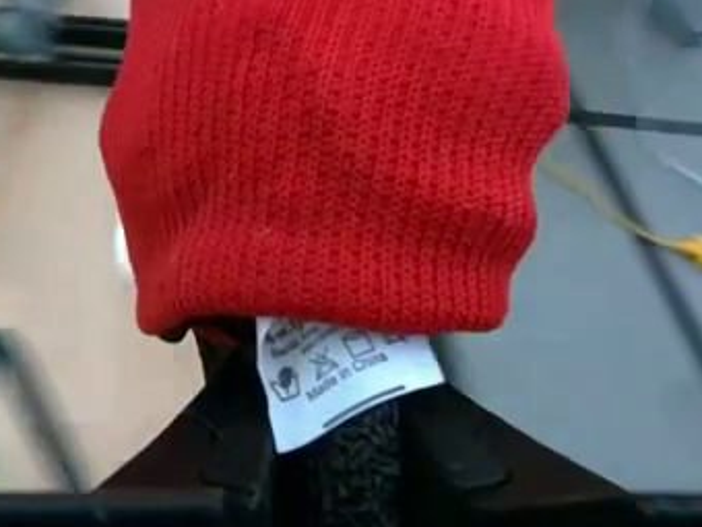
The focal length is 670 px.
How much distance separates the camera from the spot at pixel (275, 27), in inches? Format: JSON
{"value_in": 3.1}
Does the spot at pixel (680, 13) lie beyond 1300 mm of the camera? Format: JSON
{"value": true}
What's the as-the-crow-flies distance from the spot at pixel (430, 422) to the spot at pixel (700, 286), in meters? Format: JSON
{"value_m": 2.026}
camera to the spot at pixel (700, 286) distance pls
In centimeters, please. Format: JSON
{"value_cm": 189.5}
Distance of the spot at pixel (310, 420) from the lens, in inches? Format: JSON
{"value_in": 3.0}
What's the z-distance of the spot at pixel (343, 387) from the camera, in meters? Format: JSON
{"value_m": 0.078}
